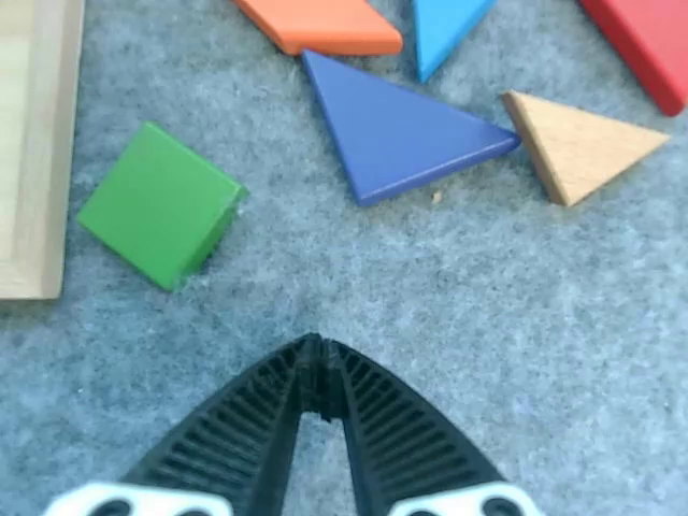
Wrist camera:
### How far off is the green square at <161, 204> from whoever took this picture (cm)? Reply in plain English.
The camera is separated from the green square at <161, 204> by 13 centimetres.

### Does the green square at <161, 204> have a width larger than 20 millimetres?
Yes.

